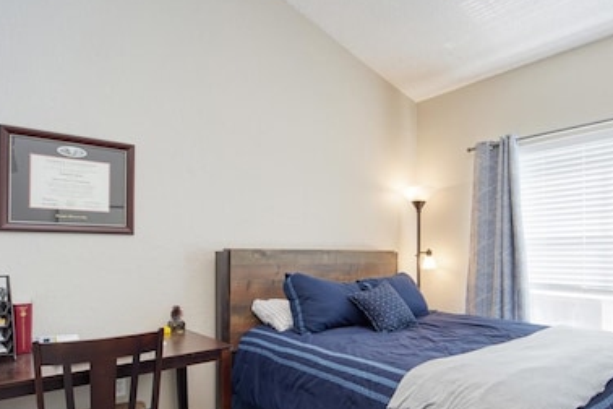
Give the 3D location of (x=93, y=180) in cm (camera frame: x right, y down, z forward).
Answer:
(-111, -11, 269)

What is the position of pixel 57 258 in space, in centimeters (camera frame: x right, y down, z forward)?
(-124, 30, 255)

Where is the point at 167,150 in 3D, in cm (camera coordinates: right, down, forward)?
(-80, -31, 295)

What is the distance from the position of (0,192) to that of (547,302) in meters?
3.52

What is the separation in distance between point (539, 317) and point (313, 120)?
242 centimetres

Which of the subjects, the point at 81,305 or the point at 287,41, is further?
the point at 287,41

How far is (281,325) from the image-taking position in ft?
8.90

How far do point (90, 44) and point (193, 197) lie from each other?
96 cm

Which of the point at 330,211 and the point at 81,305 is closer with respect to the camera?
the point at 81,305

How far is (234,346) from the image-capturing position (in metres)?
2.79

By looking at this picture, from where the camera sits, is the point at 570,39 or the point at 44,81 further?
the point at 570,39

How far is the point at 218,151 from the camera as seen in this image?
3134 millimetres

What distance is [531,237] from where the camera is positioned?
3.36m

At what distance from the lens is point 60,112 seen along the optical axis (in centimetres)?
264

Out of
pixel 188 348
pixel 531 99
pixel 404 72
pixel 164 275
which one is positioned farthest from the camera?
pixel 404 72

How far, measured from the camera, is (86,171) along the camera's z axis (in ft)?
8.78

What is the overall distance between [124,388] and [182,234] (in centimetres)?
94

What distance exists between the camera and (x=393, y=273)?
3.96 m

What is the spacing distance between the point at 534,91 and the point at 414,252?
1807mm

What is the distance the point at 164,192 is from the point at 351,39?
2021 mm

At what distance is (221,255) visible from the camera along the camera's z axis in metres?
2.99

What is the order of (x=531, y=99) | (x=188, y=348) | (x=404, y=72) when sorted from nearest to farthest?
(x=188, y=348) < (x=531, y=99) < (x=404, y=72)

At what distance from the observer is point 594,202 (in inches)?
117
